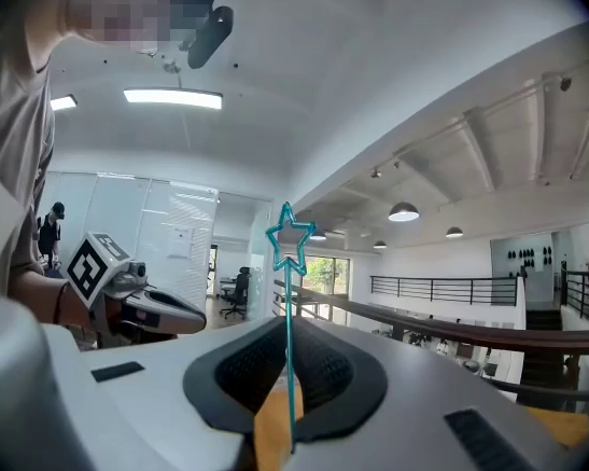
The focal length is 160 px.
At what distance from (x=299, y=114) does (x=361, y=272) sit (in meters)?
6.35

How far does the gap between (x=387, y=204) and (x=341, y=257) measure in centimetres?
273.2

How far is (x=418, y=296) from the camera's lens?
5032 mm

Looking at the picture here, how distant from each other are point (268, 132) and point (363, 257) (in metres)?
6.16

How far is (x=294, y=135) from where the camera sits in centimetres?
262.4

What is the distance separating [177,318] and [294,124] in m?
2.97

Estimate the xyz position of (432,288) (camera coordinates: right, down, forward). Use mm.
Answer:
(4934, 1850, 4657)

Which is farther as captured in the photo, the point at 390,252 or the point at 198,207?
the point at 390,252

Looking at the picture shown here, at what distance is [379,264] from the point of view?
6.74 meters

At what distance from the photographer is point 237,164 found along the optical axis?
2514 mm

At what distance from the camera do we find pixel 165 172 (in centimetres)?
203.5

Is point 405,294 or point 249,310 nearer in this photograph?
point 249,310

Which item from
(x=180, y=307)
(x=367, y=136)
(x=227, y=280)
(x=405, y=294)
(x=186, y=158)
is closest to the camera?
(x=180, y=307)

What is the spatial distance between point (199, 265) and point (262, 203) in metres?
1.55

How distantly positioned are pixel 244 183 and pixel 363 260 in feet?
19.95

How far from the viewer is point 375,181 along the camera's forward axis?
384.4 centimetres

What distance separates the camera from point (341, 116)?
139.6 cm

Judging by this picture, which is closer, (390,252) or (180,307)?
(180,307)

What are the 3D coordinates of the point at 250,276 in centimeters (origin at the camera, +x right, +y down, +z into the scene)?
(-91.4, 84.6, 324.1)

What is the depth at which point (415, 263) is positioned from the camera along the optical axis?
531.6 cm

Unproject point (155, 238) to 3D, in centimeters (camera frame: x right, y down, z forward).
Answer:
(-196.6, 3.4, 188.9)

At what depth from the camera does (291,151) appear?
9.025ft

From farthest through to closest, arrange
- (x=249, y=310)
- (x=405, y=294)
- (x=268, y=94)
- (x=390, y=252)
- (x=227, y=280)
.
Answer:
1. (x=390, y=252)
2. (x=405, y=294)
3. (x=227, y=280)
4. (x=249, y=310)
5. (x=268, y=94)
